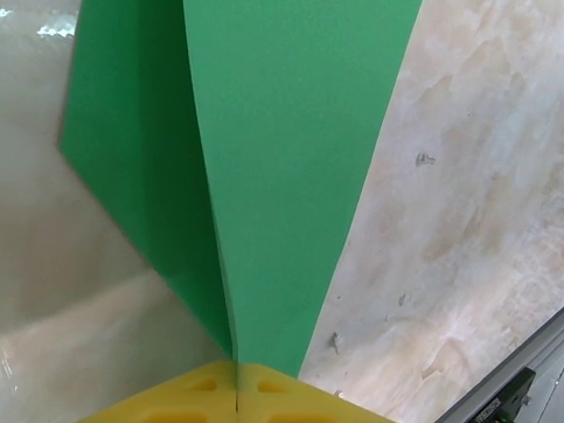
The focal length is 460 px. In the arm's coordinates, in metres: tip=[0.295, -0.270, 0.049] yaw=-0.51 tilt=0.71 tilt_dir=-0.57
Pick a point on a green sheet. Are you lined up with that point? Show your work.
Green sheet: at (300, 20)
Where the gripper would land if it went straight down: (149, 302)
Error right in the picture ≈ 0.045 m
Error up in the picture ≈ 0.064 m
Picture right, in the arm's axes = (cos(yaw), sin(yaw)) = (cos(-0.51), sin(-0.51)) = (0.873, -0.488)
Picture up, in the arm's axes = (-sin(yaw), cos(yaw)) = (0.488, 0.873)
Move = error right × picture right + error up × picture up = 0.045 × (0.873, -0.488) + 0.064 × (0.488, 0.873) = (0.071, 0.034) m
Target = tip + move = (0.295, -0.270) + (0.071, 0.034) = (0.366, -0.236) m
Distance to move = √(0.071² + 0.034²) = 0.079 m
Lined up (within 0.02 m)? 0.079 ≥ 0.02, so no
